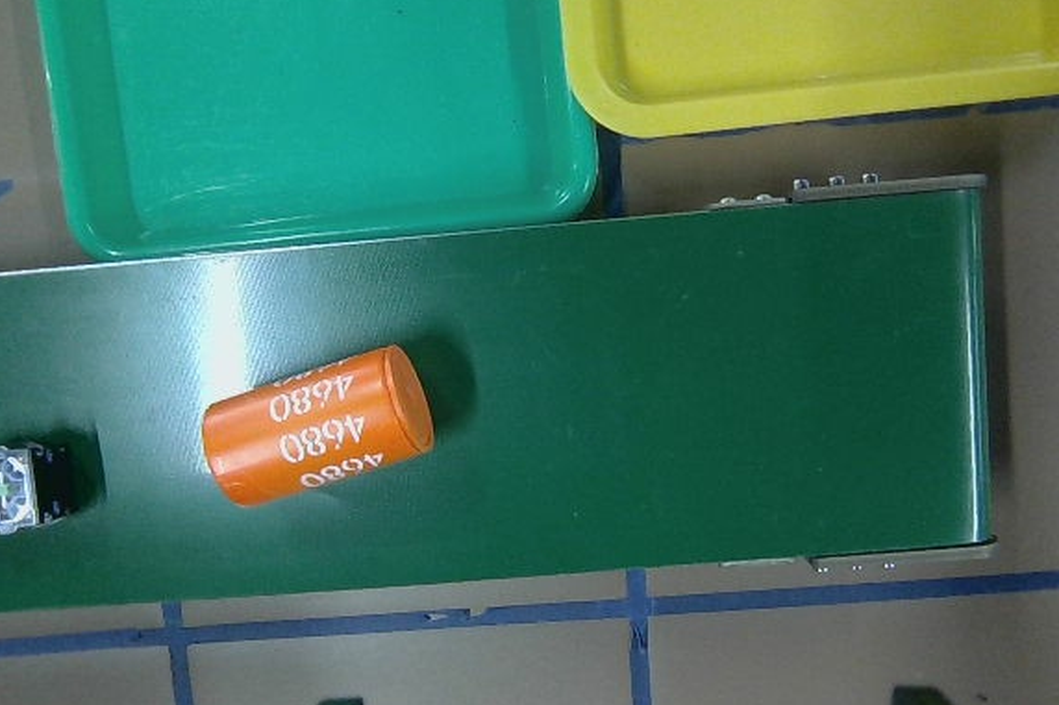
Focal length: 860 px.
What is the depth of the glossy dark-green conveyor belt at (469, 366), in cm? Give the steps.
Real size ≈ 14.6 cm
Opposite edges: (460, 236), (484, 577)
Size in the image = √((484 - 460)² + (577 - 236)²) = 342 px
Distance = focal length · real size / size in the image = 860 · 14.6 / 342 = 36.7 cm
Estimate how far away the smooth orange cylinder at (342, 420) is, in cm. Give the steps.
Real size ≈ 9.0 cm
Opposite edges: (208, 464), (423, 394)
Size in the image = √((423 - 208)² + (464 - 394)²) = 226 px
Distance = focal length · real size / size in the image = 860 · 9.0 / 226 = 34.2 cm
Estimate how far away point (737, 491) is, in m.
0.366
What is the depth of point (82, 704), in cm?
46.2
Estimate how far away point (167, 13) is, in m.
0.415
